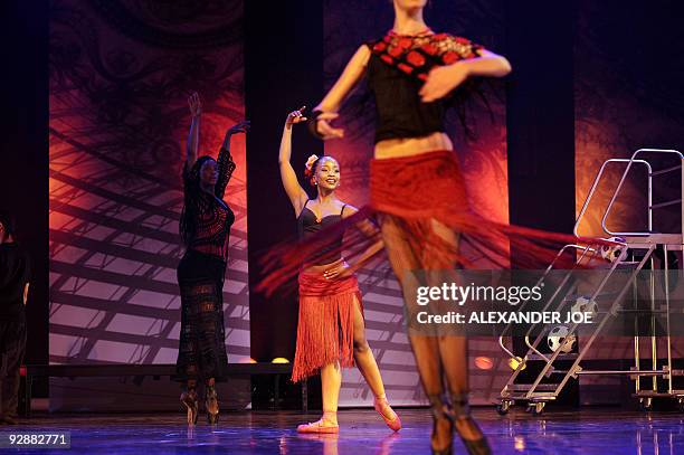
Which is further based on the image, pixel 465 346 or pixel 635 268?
pixel 635 268

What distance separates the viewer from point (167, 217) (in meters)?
13.9

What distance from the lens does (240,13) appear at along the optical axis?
14143 millimetres

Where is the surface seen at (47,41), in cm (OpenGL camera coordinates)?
(-244, 154, -1383)

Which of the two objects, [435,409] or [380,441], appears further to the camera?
[380,441]

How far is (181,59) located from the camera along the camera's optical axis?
1411 cm

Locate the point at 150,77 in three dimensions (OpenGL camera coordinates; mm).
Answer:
(-1616, 1262, -14055)

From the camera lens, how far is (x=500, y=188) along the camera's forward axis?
45.9 feet

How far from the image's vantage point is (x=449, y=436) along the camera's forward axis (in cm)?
467

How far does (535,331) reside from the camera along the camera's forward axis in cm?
1347

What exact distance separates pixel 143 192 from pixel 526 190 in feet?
10.4

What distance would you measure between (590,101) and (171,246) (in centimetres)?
373

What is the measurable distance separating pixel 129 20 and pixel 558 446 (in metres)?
7.98

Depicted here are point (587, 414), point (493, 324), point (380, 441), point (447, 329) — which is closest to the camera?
point (447, 329)

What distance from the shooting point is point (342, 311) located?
901cm

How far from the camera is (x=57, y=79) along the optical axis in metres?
13.9

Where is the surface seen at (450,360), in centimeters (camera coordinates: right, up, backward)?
(30, -37, -466)

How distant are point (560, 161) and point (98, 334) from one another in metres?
4.02

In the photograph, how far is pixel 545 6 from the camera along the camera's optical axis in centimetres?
1358

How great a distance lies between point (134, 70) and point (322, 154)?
185 cm

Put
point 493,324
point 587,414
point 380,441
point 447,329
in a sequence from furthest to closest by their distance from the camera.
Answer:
point 493,324, point 587,414, point 380,441, point 447,329

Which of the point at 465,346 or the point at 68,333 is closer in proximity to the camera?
the point at 465,346

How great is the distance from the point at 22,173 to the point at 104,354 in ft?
5.33
